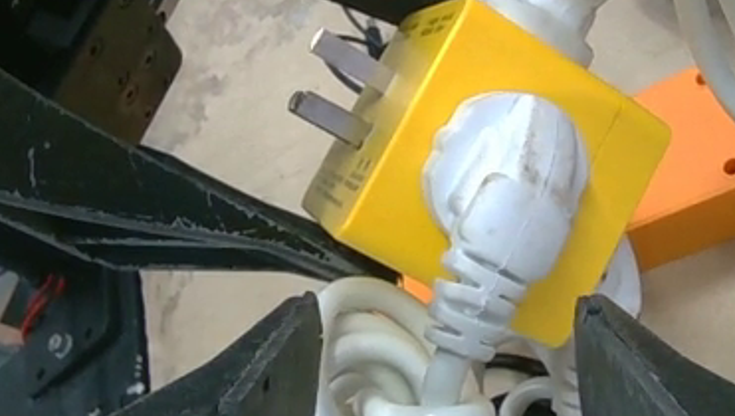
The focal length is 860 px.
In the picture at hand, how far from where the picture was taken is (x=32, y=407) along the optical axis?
50.2 cm

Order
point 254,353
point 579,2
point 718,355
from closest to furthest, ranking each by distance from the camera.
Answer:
point 254,353 < point 579,2 < point 718,355

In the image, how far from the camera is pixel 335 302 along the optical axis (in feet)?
0.609

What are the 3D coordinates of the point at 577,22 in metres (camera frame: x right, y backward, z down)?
(0.049, -0.196, -0.043)

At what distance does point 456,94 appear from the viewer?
0.179 meters

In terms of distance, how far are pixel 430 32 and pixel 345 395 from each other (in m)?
0.081

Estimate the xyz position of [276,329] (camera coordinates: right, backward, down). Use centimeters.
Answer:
(-1.2, -11.6, 1.6)

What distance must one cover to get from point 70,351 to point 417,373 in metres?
0.361

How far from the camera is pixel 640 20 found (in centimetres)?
33.9

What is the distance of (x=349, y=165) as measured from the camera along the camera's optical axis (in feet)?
0.658

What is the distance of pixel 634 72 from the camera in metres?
0.331

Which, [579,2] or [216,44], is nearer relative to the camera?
[579,2]

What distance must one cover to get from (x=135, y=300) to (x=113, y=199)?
0.328 meters

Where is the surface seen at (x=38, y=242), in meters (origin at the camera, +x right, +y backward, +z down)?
(-0.184, -0.510, 0.018)

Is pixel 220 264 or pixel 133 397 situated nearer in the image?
pixel 220 264

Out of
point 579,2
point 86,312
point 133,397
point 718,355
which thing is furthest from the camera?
point 86,312

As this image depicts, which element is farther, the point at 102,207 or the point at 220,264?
the point at 220,264

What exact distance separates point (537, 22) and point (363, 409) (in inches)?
3.65

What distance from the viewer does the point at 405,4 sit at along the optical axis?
222 millimetres

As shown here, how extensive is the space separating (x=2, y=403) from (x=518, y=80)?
0.439m

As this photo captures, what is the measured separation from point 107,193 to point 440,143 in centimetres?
6.6

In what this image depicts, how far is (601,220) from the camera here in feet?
0.632

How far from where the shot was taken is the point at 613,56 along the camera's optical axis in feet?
1.122
